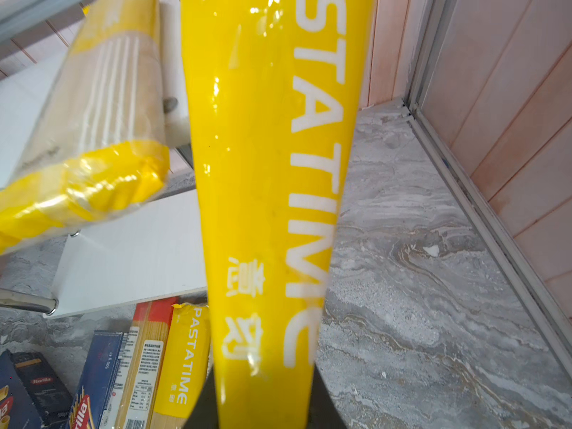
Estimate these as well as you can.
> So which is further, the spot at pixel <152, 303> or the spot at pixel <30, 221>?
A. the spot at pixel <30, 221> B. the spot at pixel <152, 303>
B. the spot at pixel <152, 303>
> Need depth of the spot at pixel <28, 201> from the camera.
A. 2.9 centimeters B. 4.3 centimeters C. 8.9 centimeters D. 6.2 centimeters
C. 8.9 centimeters
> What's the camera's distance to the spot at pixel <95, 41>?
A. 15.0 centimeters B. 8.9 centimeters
A. 15.0 centimeters
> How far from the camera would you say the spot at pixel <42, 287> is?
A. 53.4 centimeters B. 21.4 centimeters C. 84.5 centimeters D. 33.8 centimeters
A. 53.4 centimeters
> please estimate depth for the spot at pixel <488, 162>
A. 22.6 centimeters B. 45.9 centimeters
B. 45.9 centimeters
